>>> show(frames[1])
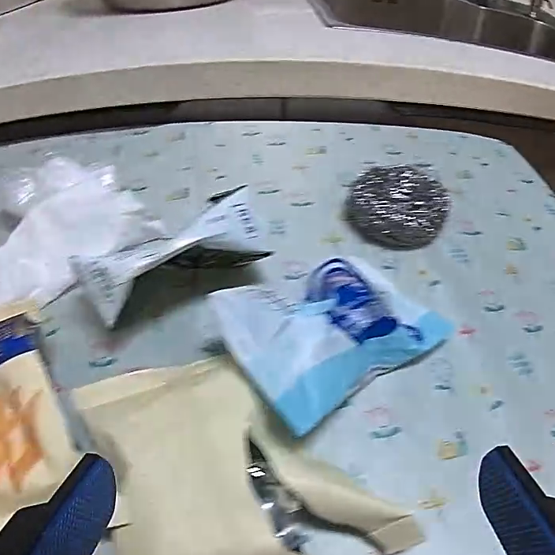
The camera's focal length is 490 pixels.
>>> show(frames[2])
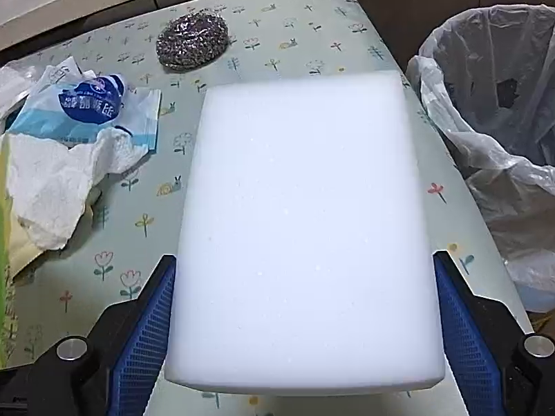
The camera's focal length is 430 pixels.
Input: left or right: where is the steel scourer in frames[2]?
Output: left
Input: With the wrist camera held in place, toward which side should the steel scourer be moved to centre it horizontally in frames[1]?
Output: left
